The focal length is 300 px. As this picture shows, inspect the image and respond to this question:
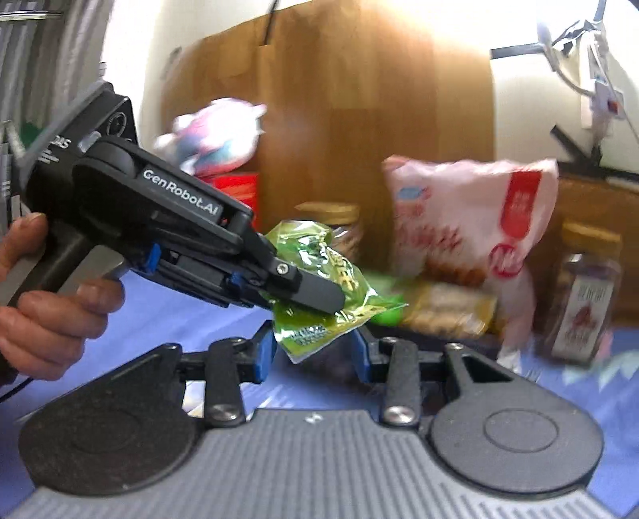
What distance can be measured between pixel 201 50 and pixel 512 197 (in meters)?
0.669

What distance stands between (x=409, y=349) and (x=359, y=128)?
40.0 centimetres

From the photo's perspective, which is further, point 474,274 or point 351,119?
point 351,119

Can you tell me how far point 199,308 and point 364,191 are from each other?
296 mm

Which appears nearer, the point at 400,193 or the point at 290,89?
the point at 400,193

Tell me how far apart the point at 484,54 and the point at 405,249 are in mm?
311

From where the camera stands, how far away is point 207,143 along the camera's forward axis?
42.6cm

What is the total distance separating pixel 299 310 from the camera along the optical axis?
0.140 metres

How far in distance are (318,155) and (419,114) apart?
17.6cm

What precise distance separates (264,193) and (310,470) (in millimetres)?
531

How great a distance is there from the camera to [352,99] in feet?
1.341

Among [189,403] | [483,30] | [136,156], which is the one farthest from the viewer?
[483,30]

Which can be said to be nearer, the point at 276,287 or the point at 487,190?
the point at 276,287

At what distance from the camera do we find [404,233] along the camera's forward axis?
0.362 meters

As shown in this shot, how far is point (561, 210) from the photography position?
26.7 centimetres

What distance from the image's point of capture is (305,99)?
448 mm

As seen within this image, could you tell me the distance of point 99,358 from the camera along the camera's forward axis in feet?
0.799

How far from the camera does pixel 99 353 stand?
0.253 m

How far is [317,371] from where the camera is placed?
0.871 feet

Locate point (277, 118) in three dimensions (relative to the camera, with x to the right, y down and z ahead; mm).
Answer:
(-67, -245, 485)

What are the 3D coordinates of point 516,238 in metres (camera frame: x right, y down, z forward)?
(0.223, -0.020, 0.273)

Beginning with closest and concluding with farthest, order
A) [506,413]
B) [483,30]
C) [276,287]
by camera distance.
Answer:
[506,413] < [276,287] < [483,30]

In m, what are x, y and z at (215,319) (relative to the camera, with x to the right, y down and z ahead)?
(-0.128, 0.081, 0.360)
